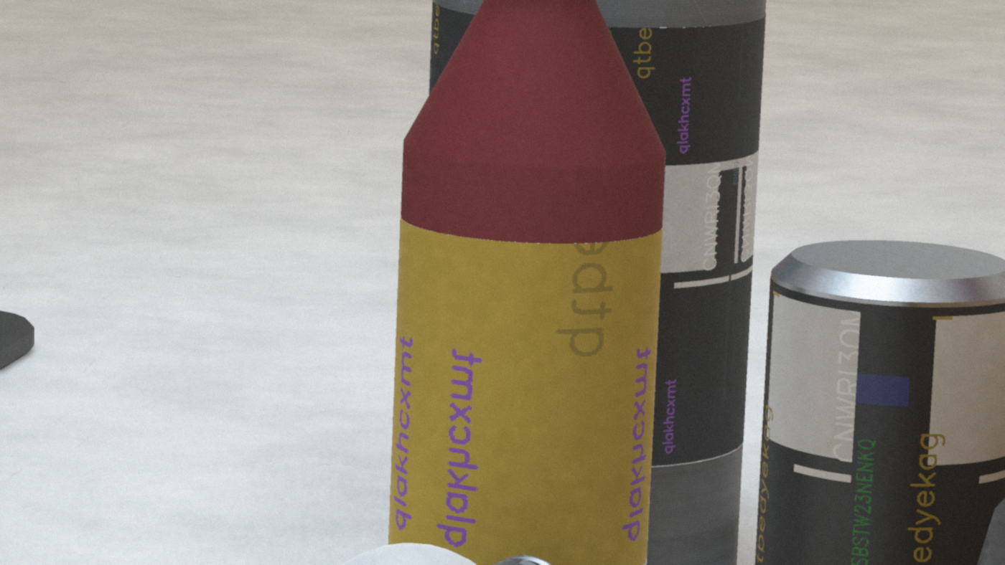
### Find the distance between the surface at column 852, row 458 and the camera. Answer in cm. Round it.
84 cm

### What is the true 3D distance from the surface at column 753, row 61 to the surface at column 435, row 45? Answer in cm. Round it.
8 cm

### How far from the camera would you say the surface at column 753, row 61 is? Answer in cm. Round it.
108 cm

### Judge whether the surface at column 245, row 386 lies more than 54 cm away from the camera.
yes

